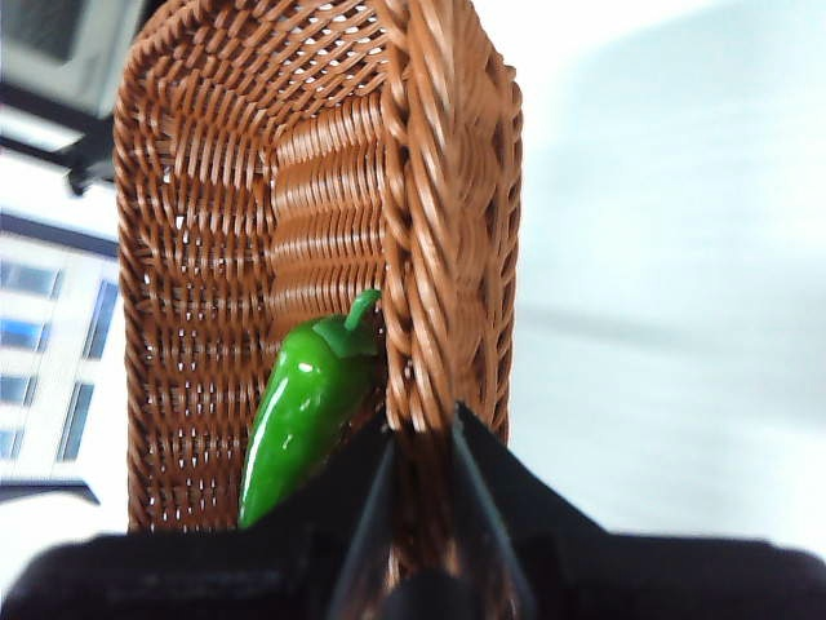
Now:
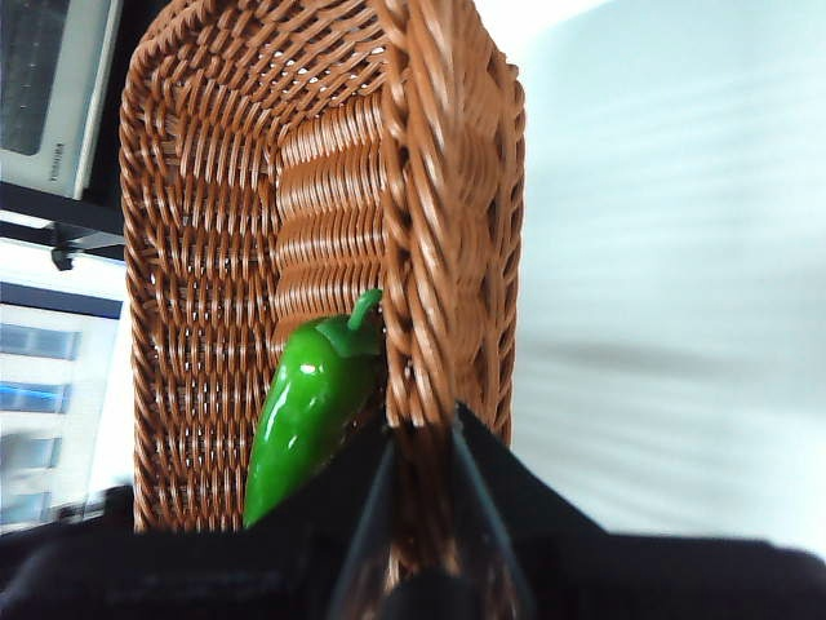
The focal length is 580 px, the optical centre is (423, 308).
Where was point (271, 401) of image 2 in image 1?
moved
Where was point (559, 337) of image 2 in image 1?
[662, 303]
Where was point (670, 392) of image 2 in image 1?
[803, 371]
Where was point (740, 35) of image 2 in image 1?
out of view
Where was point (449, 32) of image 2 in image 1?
moved
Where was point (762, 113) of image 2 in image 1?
out of view
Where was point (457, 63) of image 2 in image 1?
moved
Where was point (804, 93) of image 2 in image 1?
out of view
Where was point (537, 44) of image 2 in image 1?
out of view
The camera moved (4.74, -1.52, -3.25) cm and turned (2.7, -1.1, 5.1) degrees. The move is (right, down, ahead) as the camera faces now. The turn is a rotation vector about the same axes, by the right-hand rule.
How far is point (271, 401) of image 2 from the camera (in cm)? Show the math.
Match in image 1: it moved, so can't triangulate
Depth ≈ 19.1 cm
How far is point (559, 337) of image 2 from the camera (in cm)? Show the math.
Match in image 1: (662, 303)
Lens distortion: small
Without the rotation = (662, 303) rotated by (-2.7, 1.1, -5.1) degrees = (675, 308)
Parallax in x = 675 − 559 = 116 px
Pixels from centre = 675 − 423 = 252 px
Depth = (focal length × move right − pixels from centre × move ahead) ÷ parallax = (580 × 4.74 − 252 × (-3.25)) ÷ 116 = (2749.2 − (-819)) ÷ 116 = 3568.2 ÷ 116 = 30.8 cm
